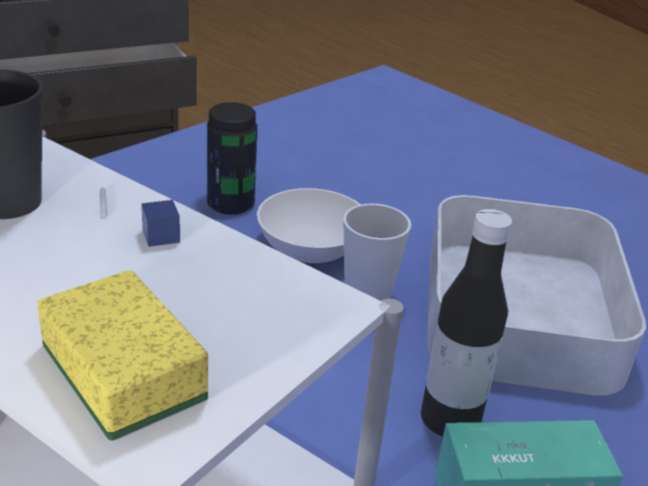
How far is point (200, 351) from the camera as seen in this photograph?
1.706 ft

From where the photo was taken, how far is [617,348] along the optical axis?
85.3 cm

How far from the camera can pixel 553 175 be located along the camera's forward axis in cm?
129.1

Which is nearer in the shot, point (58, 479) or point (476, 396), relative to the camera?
point (58, 479)

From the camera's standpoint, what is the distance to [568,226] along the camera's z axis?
42.36 inches

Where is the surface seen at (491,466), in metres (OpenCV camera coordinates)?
(0.137, 0.184, 0.701)

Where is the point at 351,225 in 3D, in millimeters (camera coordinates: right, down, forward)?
(31, -20, 963)

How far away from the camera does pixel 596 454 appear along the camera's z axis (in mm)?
722

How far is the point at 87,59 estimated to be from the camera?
219.3 centimetres

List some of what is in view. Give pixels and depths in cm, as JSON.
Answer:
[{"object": "jar", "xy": [231, 157], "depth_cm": 107.6}, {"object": "sponge", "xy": [123, 353], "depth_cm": 51.3}, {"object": "bowl", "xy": [306, 223], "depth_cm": 110.7}, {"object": "cube", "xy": [160, 223], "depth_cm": 67.2}]

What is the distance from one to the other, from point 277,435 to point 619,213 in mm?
661

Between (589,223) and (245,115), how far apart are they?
17.74 inches

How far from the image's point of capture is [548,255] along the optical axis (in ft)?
3.607

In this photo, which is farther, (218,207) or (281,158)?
(281,158)

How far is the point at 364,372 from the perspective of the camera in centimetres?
88.8

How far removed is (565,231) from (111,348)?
718mm

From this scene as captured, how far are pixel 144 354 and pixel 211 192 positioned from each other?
24.31 inches

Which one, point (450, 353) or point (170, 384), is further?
point (450, 353)
